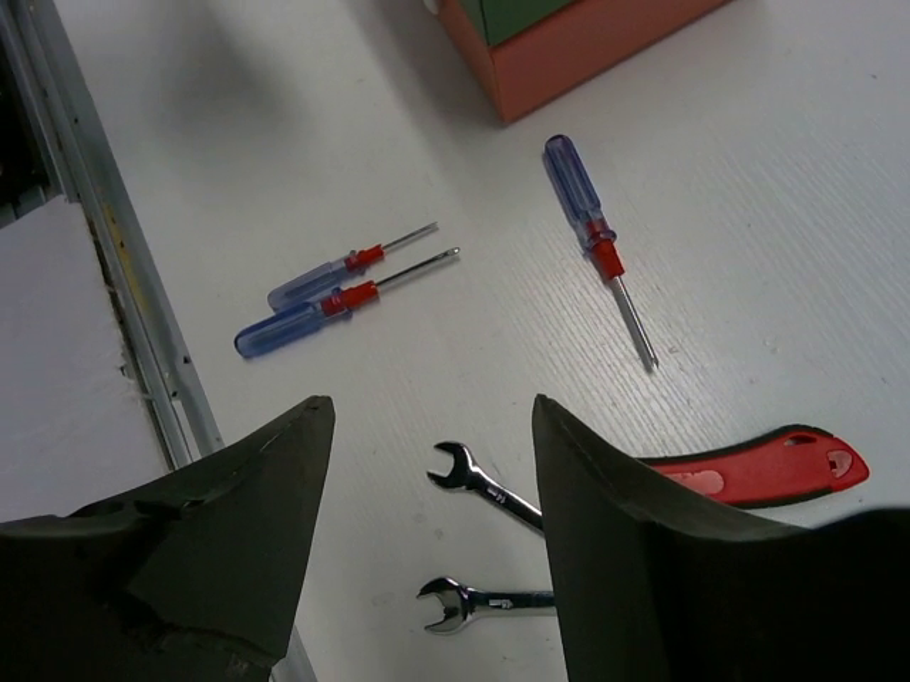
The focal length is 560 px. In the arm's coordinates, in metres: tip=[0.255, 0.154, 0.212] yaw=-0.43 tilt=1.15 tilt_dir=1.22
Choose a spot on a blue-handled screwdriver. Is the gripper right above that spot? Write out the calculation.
Blue-handled screwdriver: at (576, 192)
Spot straight below the gripper: (498, 457)
Gap right in the picture ~ 0.053 m
Gap up in the picture ~ 0.164 m
Picture right, in the arm's axes = (cos(yaw), sin(yaw)) = (cos(-0.43), sin(-0.43)) = (0.909, -0.417)
Picture up, in the arm's axes = (-sin(yaw), cos(yaw)) = (0.417, 0.909)
Move = gap right * picture right + gap up * picture up = 0.053 * (0.909, -0.417) + 0.164 * (0.417, 0.909) = (0.117, 0.127) m
New position = tip + move = (0.255, 0.154) + (0.117, 0.127) = (0.372, 0.281) m
Distance to move = sqrt(0.117**2 + 0.127**2) = 0.173 m
Lined up (within 0.02 m)? 0.173 >= 0.02, so no
